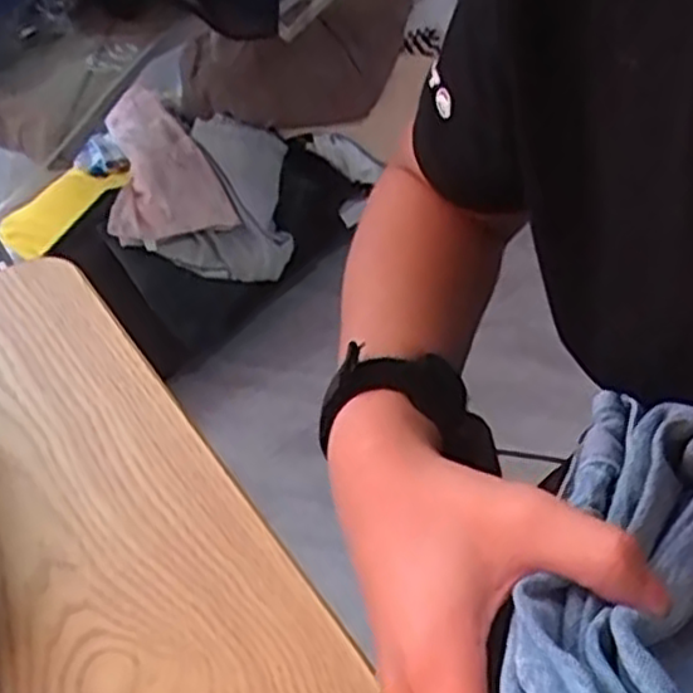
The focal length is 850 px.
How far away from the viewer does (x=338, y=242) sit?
1.471 meters

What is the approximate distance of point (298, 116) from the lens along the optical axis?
1.358 m

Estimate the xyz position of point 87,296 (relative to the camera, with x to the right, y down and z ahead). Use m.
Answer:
(-0.165, -0.032, 0.540)

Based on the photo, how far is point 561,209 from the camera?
33.0 centimetres

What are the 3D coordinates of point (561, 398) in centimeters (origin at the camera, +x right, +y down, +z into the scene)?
(29.3, 7.0, 115.2)

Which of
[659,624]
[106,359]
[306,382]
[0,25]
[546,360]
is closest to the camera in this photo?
[659,624]

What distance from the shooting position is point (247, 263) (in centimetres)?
130.7

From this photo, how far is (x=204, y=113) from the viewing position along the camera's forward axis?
1.392 metres

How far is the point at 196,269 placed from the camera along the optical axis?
4.213ft

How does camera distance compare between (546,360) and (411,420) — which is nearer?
(411,420)

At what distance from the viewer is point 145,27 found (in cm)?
92.2

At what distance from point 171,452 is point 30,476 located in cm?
7.7

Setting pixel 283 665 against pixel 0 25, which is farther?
pixel 0 25

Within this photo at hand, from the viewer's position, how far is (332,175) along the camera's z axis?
4.436 feet

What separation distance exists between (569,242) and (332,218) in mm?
1075

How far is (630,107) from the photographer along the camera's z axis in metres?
0.279

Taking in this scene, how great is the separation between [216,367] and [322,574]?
367 millimetres

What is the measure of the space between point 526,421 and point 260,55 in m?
0.717

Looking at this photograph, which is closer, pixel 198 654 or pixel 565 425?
pixel 198 654

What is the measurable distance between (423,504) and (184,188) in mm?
1076

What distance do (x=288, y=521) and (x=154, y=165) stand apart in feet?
1.921

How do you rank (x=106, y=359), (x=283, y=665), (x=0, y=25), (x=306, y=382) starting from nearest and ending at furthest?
(x=283, y=665)
(x=106, y=359)
(x=0, y=25)
(x=306, y=382)

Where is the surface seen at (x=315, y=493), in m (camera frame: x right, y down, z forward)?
(-0.047, 0.218, 1.255)
